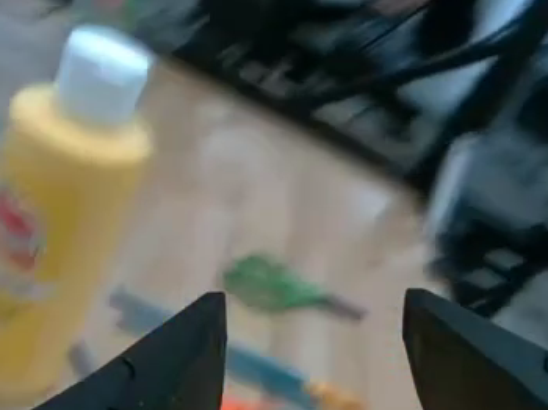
Q: Tell the distance of the fingers tips to the green scissors. Roughly is fine.
A: 29 cm.
